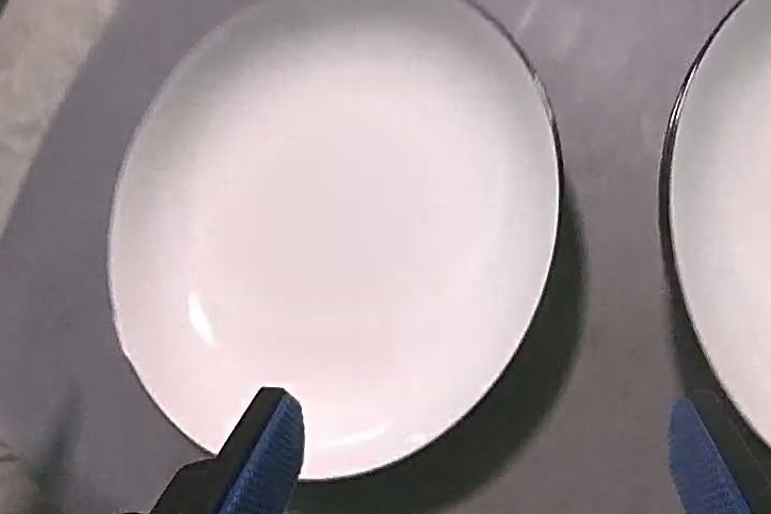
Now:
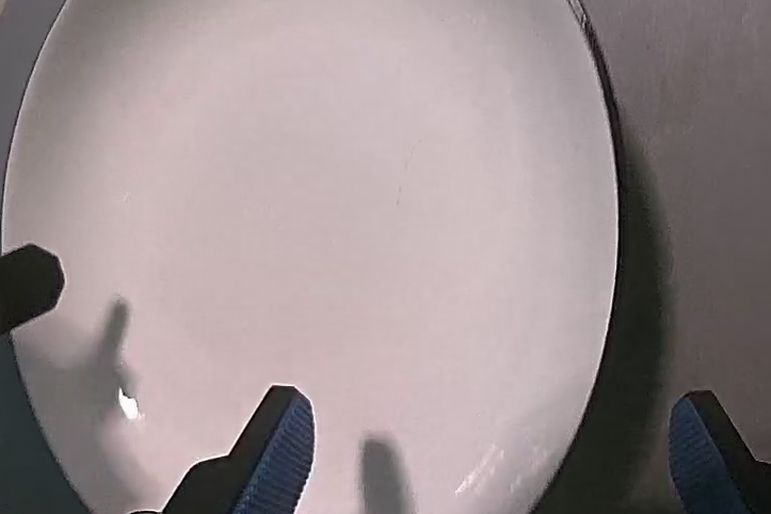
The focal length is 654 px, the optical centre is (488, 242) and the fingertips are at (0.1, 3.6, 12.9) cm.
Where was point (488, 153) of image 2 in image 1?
[477, 194]
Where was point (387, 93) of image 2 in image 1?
[408, 152]
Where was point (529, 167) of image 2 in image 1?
[504, 202]
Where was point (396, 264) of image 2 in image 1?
[397, 272]
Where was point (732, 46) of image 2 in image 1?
[632, 133]
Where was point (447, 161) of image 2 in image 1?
[447, 199]
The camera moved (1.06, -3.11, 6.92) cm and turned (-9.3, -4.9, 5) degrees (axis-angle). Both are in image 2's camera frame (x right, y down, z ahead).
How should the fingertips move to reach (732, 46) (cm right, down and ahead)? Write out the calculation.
In image 1: (632, 133)
Lens distortion: too large to triangulate
Estimated depth ~ 11.2 cm
Right of the camera ~ 4.5 cm
Down from the camera ~ -3.7 cm
From the fingertips = (right, down, depth) - fingertips = (4.5, -3.7, 11.2) - (0.1, 3.6, 12.9) = (4.4, -7.3, -1.7) cm
Between the fingers? no
